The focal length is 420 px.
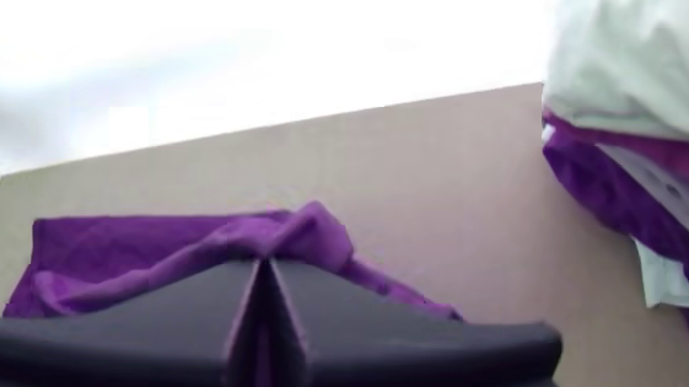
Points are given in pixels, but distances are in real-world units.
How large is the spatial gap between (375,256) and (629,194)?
0.214 meters

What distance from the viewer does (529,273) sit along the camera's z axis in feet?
1.034

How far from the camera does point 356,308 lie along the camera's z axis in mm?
64

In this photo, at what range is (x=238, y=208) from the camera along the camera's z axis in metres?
0.427

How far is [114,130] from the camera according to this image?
58.9 cm

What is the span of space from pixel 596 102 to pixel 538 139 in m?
0.179

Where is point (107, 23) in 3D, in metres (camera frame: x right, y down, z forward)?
(-0.283, -0.205, 0.423)

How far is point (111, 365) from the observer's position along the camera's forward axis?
0.035 m

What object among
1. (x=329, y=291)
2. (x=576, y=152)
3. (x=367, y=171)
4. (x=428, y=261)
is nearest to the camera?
(x=329, y=291)

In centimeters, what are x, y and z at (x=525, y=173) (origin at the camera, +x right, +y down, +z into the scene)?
(16.6, -1.4, 36.0)

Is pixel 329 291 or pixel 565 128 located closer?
pixel 329 291

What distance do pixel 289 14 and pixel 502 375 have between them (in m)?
0.451

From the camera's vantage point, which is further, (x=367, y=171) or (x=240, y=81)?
(x=240, y=81)

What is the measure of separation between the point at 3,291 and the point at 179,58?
43.4 cm

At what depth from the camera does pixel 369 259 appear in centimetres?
36.1

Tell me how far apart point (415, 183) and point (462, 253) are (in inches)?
3.23

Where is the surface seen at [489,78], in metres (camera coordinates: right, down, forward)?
(0.164, -0.122, 0.435)

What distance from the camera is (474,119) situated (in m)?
0.406

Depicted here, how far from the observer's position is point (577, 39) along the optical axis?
198mm

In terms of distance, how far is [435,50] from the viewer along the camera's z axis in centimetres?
46.2

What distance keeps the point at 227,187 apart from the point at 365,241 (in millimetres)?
171

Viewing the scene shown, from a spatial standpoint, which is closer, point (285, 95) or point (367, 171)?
point (367, 171)

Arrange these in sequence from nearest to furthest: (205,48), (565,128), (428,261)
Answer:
(565,128) → (428,261) → (205,48)
